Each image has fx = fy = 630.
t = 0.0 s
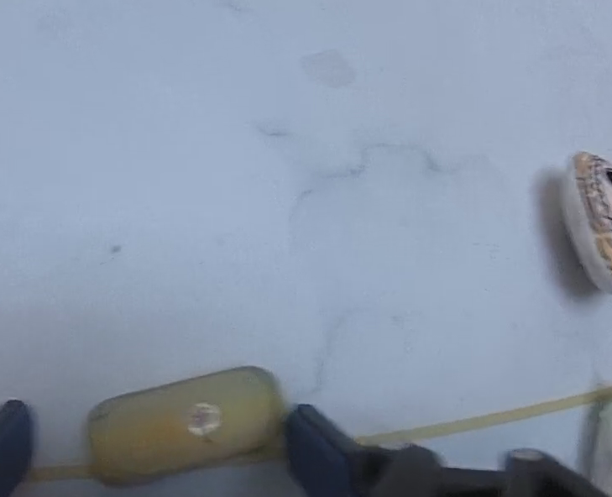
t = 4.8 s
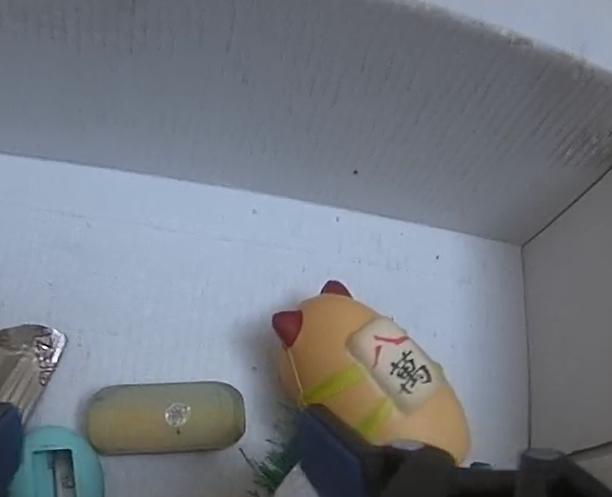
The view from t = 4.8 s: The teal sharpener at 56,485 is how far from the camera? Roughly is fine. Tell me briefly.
17 cm.

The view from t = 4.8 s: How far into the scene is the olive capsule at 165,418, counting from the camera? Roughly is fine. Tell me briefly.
Roughly 19 cm from the viewpoint.

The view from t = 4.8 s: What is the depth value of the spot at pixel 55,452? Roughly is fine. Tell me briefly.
Around 18 cm.

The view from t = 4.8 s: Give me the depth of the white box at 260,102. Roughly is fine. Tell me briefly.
Close to 21 cm.

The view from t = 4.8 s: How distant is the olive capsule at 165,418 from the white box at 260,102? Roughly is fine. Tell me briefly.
About 11 cm, straight-line.

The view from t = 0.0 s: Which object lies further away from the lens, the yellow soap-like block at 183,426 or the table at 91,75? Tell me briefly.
I think the table.

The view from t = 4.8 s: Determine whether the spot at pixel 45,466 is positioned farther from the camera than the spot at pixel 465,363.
no

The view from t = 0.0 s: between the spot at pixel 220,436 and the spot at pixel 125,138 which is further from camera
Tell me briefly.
The farther one is the spot at pixel 125,138.

